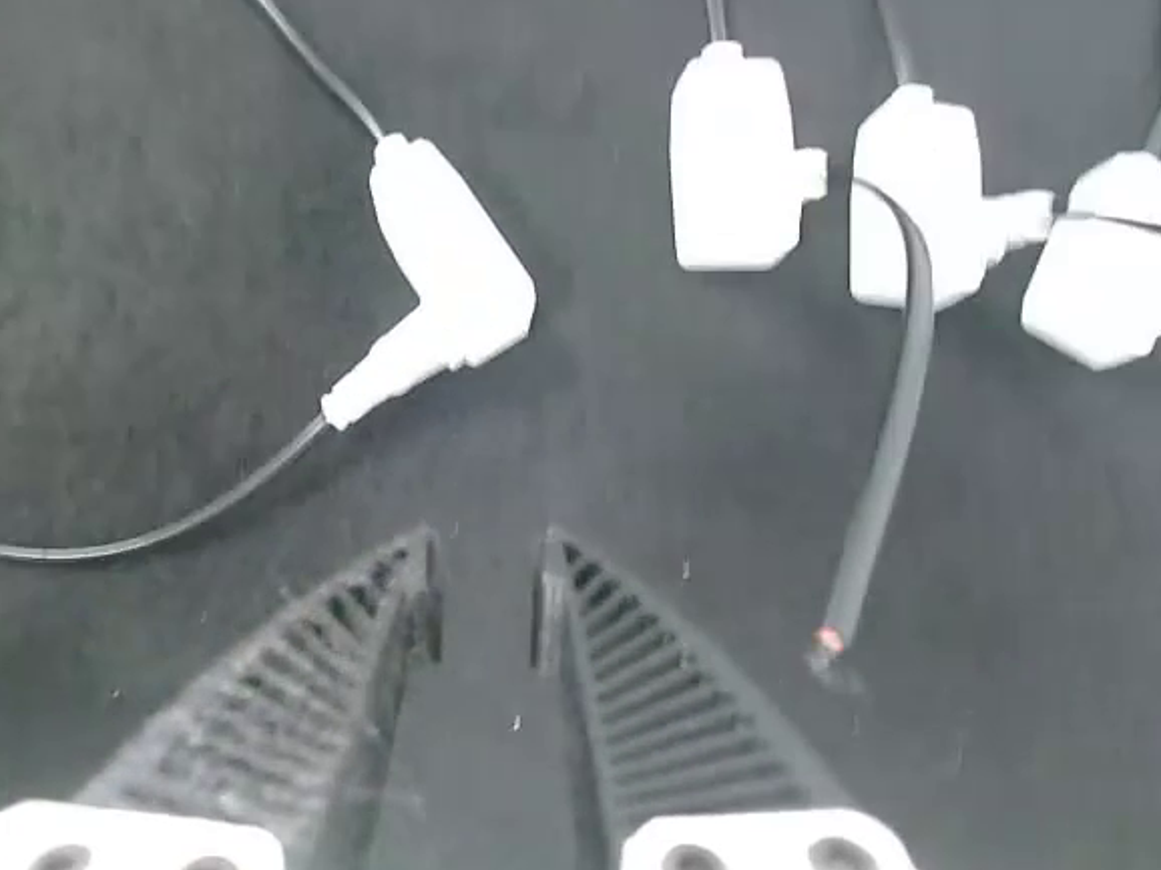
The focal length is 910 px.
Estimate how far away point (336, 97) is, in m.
0.25
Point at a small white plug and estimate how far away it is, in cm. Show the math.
Position in the image: (1095, 296)
Opposite edges: (1093, 169), (1093, 368)
Apparent span = 368 - 169 = 199 px
True span: about 5.5 cm
Distance from the camera = focal length * true span / apparent span = 910 * 5.5 / 199 = 25.2 cm
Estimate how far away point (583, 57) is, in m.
0.25
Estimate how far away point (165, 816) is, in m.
0.08
